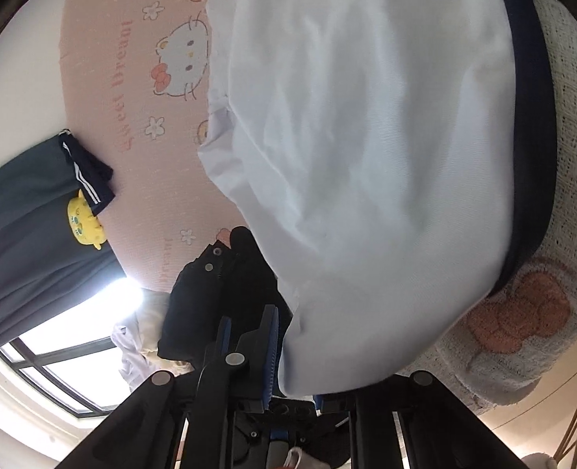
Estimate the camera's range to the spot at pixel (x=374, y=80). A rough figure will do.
67 mm

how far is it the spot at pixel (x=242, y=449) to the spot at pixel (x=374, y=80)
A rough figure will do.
274 mm

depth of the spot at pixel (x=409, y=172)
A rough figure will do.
69 mm

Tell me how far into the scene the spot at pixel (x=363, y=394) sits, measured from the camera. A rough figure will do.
63 mm

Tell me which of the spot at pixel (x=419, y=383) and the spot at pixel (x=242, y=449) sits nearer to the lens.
the spot at pixel (x=419, y=383)

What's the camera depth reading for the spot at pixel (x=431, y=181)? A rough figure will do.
64 mm

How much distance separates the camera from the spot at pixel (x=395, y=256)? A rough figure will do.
81 mm

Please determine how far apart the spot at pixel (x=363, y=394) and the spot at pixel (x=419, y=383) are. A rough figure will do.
20 mm

